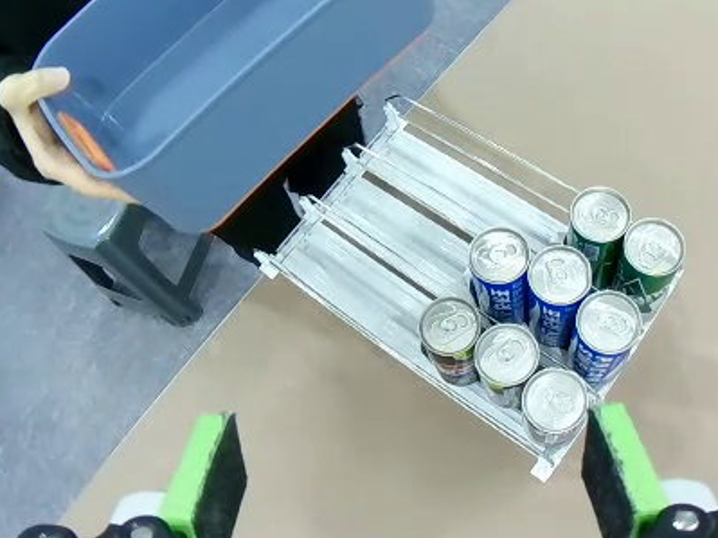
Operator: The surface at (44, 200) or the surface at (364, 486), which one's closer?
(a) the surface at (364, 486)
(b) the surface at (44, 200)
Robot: a
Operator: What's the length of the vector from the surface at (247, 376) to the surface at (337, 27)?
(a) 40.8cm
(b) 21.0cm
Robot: a
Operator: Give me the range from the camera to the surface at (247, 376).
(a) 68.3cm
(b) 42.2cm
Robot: a
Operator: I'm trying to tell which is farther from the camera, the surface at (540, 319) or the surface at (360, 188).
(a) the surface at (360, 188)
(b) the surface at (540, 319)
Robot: a
